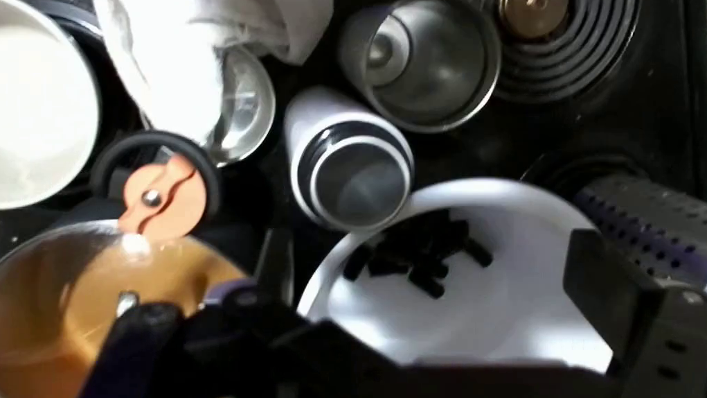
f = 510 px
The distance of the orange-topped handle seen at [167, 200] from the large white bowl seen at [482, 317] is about 37.3 cm.
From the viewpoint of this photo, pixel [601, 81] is 51.1 cm away.
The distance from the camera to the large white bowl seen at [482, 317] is 55.3 cm.
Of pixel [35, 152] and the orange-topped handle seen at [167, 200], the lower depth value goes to the orange-topped handle seen at [167, 200].
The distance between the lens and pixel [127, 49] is 38.3 cm.
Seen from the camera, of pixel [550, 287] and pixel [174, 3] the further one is pixel [550, 287].
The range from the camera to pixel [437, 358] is 54.8 cm.
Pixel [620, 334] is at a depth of 13.4 cm.
